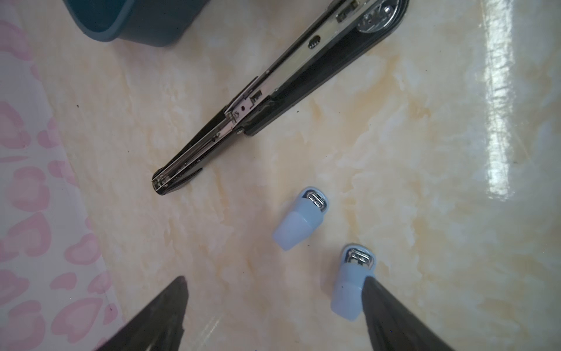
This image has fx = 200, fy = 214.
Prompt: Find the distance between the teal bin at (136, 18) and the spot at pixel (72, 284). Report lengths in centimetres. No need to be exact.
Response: 49cm.

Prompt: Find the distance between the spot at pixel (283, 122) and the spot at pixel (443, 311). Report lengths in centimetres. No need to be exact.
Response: 20cm.

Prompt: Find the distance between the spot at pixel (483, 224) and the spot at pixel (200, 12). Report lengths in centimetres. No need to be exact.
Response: 29cm.

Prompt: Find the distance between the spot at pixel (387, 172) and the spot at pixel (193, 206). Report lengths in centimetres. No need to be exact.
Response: 23cm.

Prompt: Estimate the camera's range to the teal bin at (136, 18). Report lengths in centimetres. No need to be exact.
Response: 15cm.

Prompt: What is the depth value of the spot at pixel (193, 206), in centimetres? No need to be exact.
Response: 26cm.

